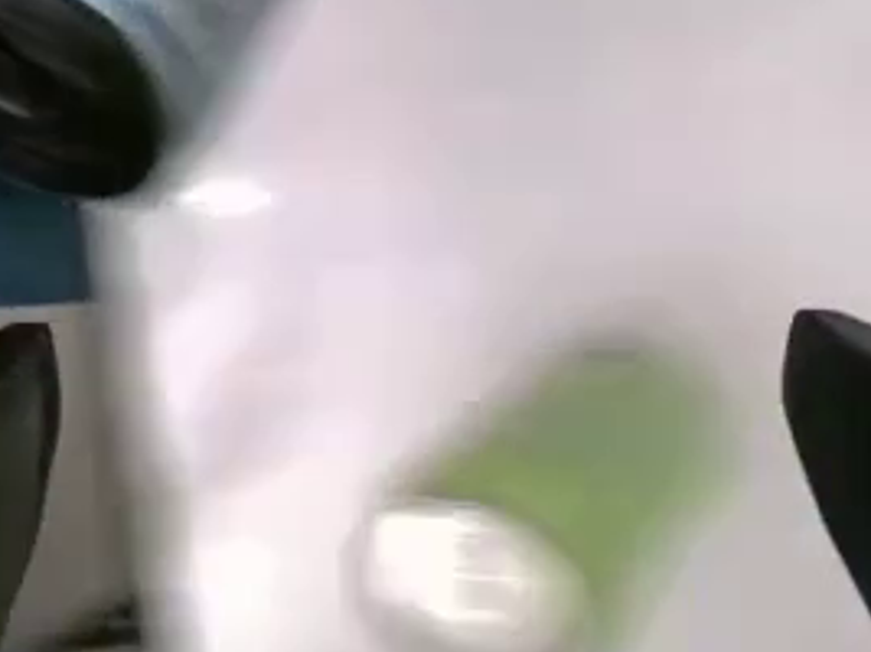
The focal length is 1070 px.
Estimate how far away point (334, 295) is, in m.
0.43
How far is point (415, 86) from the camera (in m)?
0.39
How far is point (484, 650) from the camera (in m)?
0.27
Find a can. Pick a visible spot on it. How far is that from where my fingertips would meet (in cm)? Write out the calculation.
Where the fingertips would meet: pixel (427, 388), depth ≈ 10.9 cm
Can: pixel (507, 549), depth ≈ 26.1 cm
Forward = object depth - fingertip depth = 26.1 - 10.9 = 15.2 cm
Right of the fingertips ≈ 3.4 cm
Down from the fingertips ≈ 6.5 cm
Distance = √(forward² + right² + down²) = √(15.2² + 3.4² + 6.5²) = 16.9 cm
